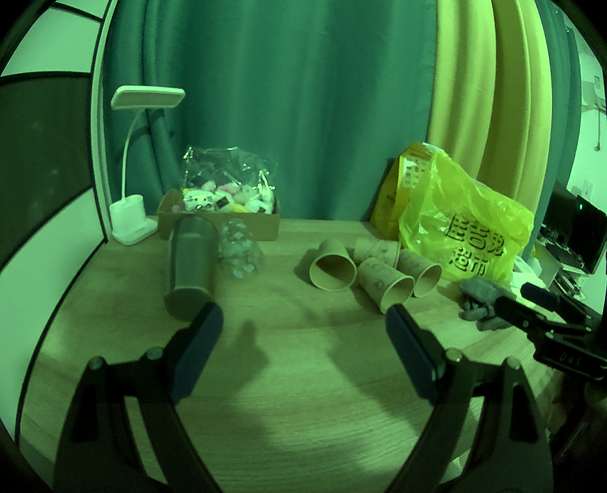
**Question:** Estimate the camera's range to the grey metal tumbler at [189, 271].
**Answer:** 27.0 centimetres

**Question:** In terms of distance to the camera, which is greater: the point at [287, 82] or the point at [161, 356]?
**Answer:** the point at [287, 82]

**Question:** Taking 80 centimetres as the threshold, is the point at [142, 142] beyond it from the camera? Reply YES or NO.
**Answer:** NO

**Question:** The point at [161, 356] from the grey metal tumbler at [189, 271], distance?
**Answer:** 22.2 centimetres

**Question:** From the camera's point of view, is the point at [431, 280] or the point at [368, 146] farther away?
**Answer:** the point at [368, 146]

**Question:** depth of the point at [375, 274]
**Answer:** 35.4 centimetres

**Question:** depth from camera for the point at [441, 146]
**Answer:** 57.4 centimetres

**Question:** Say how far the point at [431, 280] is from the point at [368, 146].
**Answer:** 34.3 centimetres

